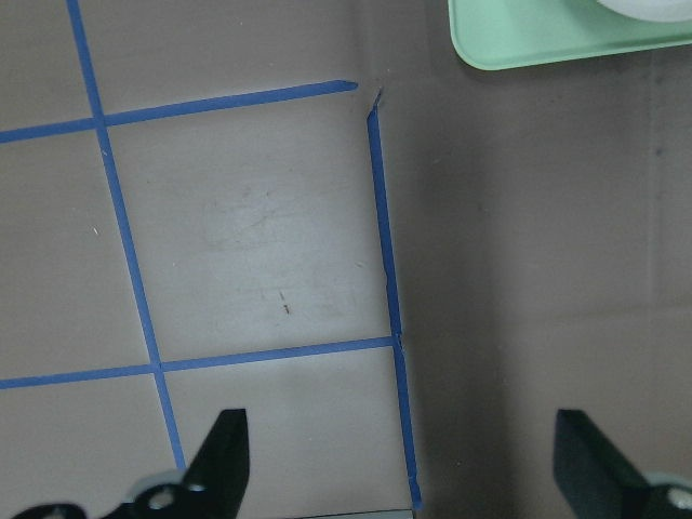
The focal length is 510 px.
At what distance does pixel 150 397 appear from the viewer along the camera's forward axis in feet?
1.691

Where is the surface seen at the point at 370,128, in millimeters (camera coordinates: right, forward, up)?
(13, 446, 115)

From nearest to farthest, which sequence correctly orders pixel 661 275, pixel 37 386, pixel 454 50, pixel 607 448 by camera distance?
pixel 607 448
pixel 454 50
pixel 661 275
pixel 37 386

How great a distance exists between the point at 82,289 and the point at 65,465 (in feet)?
0.666

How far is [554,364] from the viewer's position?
49.5 cm

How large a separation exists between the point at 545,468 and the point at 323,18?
1.594 ft

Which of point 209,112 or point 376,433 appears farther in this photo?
point 376,433

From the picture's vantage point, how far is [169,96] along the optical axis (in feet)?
1.454

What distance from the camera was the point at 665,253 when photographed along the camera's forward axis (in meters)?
0.465

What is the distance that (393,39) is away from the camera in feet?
1.404

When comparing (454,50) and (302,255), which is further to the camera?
(302,255)

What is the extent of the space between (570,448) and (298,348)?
38.9 centimetres

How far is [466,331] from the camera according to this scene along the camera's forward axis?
48.9 cm

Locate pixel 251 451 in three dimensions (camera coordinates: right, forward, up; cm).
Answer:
(-10.8, 52.5, -20.0)

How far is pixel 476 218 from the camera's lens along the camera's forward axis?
463mm

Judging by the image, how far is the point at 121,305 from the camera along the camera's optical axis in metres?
0.491

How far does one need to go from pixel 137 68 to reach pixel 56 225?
16.6cm

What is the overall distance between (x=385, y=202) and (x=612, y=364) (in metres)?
0.274

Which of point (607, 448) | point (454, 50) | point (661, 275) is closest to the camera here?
point (607, 448)

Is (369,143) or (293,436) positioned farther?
(293,436)

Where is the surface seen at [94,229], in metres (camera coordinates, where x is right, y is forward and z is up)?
(-0.244, 0.474, 0.027)

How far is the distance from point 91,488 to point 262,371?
238 mm

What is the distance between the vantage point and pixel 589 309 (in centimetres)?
48.1
